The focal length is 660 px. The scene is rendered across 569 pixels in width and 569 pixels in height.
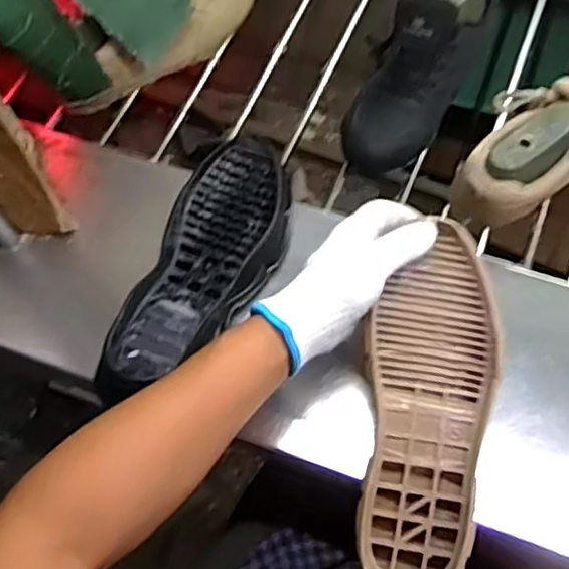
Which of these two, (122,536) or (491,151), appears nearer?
(122,536)

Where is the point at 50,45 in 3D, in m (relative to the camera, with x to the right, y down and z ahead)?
(-0.239, -0.244, 0.686)

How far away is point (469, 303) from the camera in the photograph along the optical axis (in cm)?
53.1

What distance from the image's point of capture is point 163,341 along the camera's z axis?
0.58 meters

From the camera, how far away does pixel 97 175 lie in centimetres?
71.0

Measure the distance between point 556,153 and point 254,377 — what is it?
359 millimetres

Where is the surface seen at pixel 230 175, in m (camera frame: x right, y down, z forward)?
(-0.054, -0.109, 0.664)

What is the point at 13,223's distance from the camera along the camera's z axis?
0.66 metres

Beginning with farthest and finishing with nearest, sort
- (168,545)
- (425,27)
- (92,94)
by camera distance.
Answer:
(168,545) → (92,94) → (425,27)

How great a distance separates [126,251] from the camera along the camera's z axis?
742 mm

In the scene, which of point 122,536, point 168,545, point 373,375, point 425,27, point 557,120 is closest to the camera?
point 122,536

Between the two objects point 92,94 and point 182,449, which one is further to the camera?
point 92,94

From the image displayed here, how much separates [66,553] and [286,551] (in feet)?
1.04

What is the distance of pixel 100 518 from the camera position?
1.348 ft

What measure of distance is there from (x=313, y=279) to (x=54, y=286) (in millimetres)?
323

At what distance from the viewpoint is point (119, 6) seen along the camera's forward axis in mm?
698

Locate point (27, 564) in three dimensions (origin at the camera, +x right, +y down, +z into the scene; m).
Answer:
(-0.144, 0.158, 0.379)

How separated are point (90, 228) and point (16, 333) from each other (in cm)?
13.2

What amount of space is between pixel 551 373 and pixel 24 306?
20.38 inches

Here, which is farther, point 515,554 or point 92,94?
point 92,94

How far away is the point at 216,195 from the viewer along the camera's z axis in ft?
2.15

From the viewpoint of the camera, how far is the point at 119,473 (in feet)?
1.40
